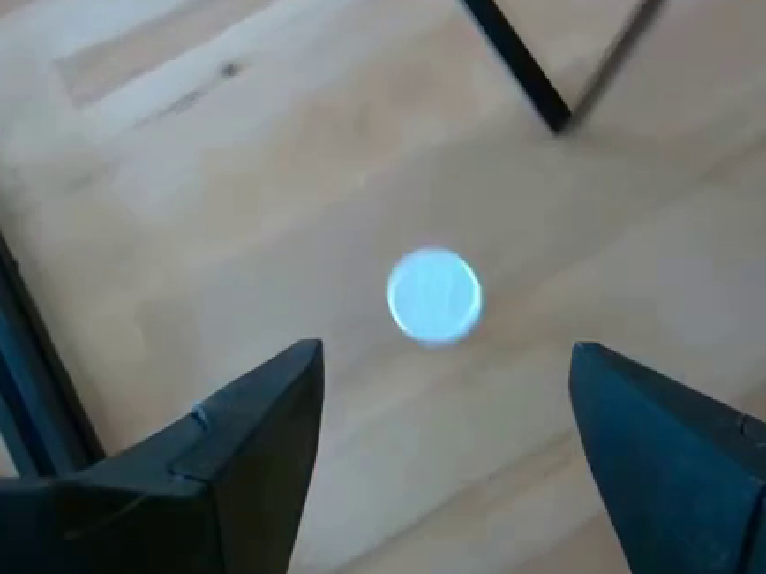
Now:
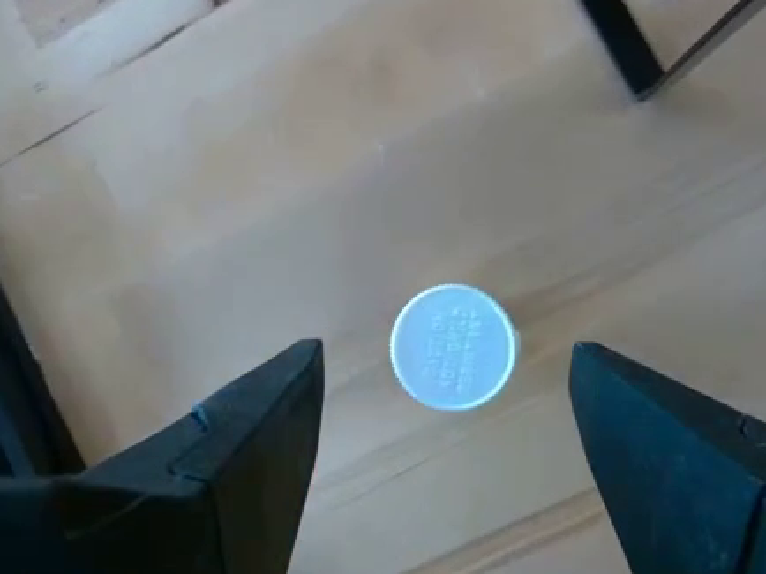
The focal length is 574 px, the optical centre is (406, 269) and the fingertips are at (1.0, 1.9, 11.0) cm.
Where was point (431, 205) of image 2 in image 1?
[405, 224]
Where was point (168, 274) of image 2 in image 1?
[185, 287]
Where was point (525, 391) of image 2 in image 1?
[490, 367]
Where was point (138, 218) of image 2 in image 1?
[160, 242]
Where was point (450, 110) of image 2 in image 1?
[416, 150]
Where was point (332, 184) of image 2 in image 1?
[324, 210]
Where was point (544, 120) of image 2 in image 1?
[488, 154]
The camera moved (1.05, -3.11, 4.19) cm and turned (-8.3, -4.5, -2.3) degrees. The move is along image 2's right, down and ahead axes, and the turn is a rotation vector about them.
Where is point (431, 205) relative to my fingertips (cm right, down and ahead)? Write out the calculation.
In image 1: (405, 224)
Lens distortion: small
Without the rotation = (405, 224) rotated by (8.3, 4.5, 2.3) degrees = (454, 139)
Disparity in y = 139 - 205 = -66 px
Pixels from centre = 139 - 269 = -130 px
Depth = (focal length · move down - pixels from centre · move ahead) / disparity = (574 · (-3.11) - (-130) · 4.19) / (-66) = (-1785.14 - (-544.7)) / (-66) = -1240.44 / (-66) = 18.8 cm
Right of the camera = (x - centre x) · depth / focal length = (431 - 406) · 18.8 / 574 = 0.8 cm
Down from the camera = (y - centre y) · depth / focal length = (205 - 269) · 18.8 / 574 = -2.1 cm
From the fingertips = (right, down, depth) - fingertips = (0.8, -2.1, 18.8) - (1.0, 1.9, 11.0) = (-0.2, -4.0, 7.8) cm
Would the fingertips close on that exact spot? no
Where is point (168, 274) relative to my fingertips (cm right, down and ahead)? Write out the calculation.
In image 1: (185, 287)
Lens distortion: small
Without the rotation = (185, 287) rotated by (8.3, 4.5, 2.3) degrees = (235, 196)
Disparity in y = 196 - 274 = -78 px
Pixels from centre = 196 - 269 = -73 px
Depth = (focal length · move down - pixels from centre · move ahead) / disparity = (574 · (-3.11) - (-73) · 4.19) / (-78) = (-1785.14 - (-305.87)) / (-78) = -1479.27 / (-78) = 19.0 cm
Right of the camera = (x - centre x) · depth / focal length = (168 - 406) · 19.0 / 574 = -7.9 cm
Down from the camera = (y - centre y) · depth / focal length = (274 - 269) · 19.0 / 574 = 0.2 cm
From the fingertips = (right, down, depth) - fingertips = (-7.9, 0.2, 19.0) - (1.0, 1.9, 11.0) = (-8.9, -1.7, 8.0) cm
Would the fingertips close on that exact spot? no
